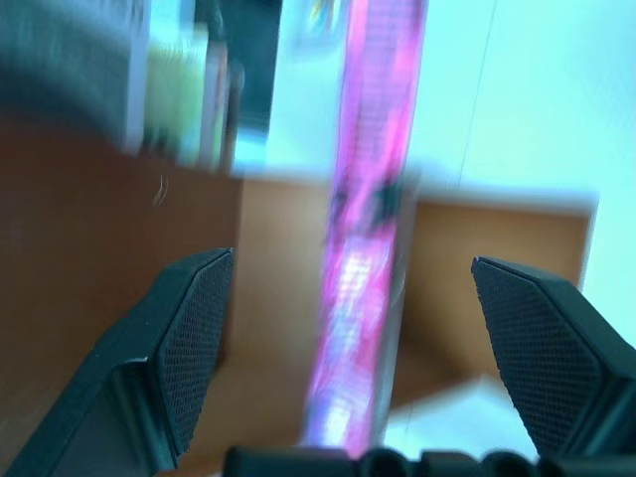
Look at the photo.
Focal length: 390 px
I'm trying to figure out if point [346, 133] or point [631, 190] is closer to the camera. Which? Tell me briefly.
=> Point [346, 133] is closer.
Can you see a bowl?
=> no
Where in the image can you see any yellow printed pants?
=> This photo doesn't show any yellow printed pants.
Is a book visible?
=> yes
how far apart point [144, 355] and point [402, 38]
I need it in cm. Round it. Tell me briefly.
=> That's roughly 9cm.
